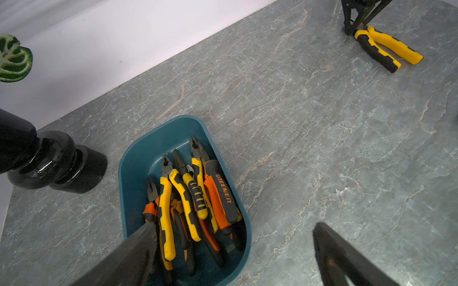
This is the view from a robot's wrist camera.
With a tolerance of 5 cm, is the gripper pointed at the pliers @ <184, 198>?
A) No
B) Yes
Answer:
A)
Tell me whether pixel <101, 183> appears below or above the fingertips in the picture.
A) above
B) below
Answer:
A)
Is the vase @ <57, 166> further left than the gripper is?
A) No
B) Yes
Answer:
B)
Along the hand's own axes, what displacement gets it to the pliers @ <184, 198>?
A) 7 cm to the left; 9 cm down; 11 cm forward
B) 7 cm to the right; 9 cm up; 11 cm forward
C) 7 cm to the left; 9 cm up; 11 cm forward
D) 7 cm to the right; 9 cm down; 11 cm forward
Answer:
A)
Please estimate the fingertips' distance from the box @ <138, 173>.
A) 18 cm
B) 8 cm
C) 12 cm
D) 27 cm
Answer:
D)
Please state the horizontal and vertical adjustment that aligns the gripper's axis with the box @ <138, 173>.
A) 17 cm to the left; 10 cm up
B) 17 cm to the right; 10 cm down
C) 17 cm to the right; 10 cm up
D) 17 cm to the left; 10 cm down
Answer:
D)
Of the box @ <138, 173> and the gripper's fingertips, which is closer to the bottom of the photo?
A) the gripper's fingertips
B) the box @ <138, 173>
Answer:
A)
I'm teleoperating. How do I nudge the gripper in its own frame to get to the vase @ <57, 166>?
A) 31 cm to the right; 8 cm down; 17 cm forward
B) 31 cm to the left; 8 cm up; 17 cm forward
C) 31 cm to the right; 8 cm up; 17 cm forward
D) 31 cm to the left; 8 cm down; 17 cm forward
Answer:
D)
